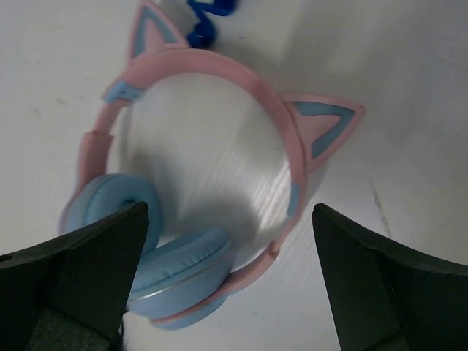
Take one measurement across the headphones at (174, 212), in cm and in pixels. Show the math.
True size ≈ 17.8 cm
Endpoints: (127, 307), (247, 68)
Size in the image = sqrt((247 - 127)^2 + (307 - 68)^2) = 267 px
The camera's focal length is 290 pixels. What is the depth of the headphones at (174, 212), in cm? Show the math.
Distance = focal length * true size / size in the image = 290 * 17.8 / 267 = 19.3 cm
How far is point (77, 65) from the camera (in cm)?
25.9
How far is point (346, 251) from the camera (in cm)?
10.2
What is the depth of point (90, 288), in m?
0.09
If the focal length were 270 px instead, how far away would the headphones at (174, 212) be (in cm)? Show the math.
Distance = focal length * true size / size in the image = 270 * 17.8 / 267 = 18.0 cm
